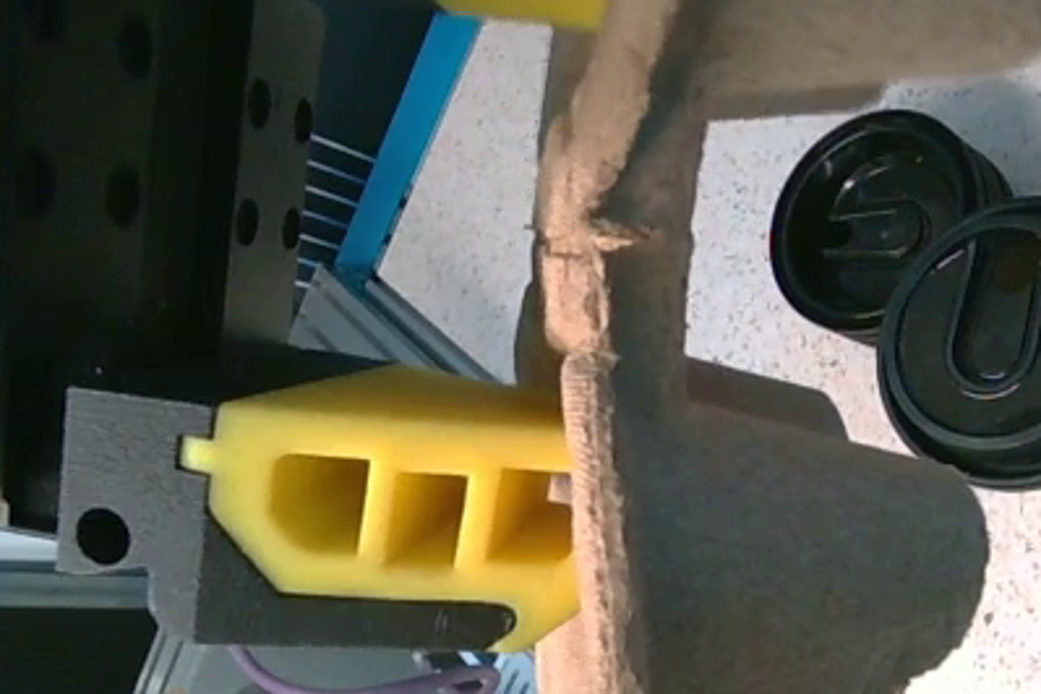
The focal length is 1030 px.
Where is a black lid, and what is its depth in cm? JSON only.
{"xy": [1029, 340], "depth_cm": 29.1}
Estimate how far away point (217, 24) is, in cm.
12.9
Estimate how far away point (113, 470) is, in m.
0.10
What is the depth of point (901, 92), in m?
0.47
